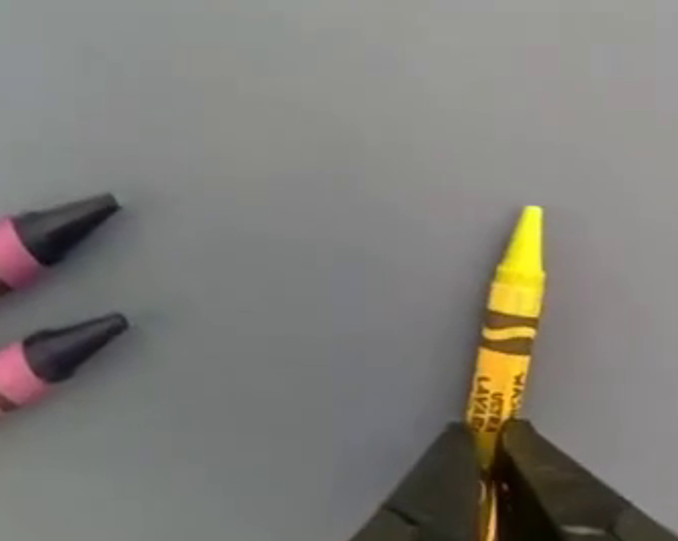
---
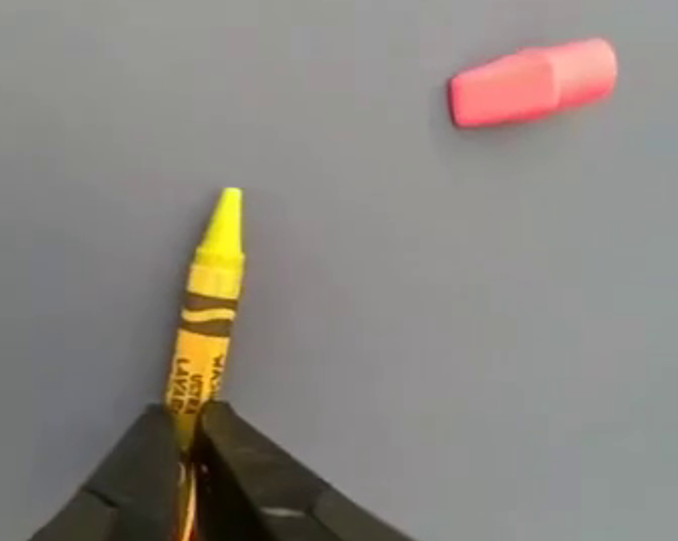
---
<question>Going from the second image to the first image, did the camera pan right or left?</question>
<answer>left</answer>
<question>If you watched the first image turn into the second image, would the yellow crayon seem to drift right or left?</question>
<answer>left</answer>
